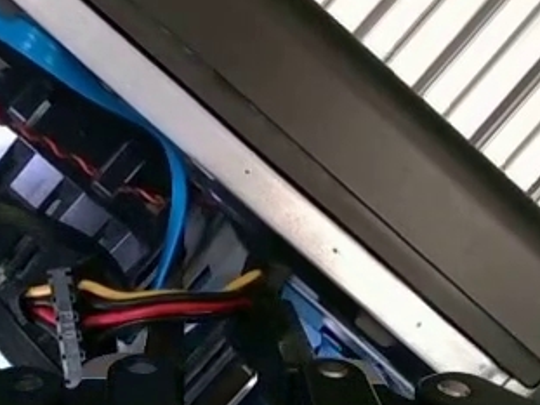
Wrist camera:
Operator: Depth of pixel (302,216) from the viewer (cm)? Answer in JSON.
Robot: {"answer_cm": 16.8}
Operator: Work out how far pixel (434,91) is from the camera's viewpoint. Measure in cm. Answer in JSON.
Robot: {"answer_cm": 35.2}
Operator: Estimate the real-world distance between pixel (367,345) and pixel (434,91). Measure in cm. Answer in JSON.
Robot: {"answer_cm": 19.4}
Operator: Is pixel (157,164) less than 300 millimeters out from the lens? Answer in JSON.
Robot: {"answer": true}
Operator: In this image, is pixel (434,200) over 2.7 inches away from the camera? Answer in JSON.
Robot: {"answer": true}
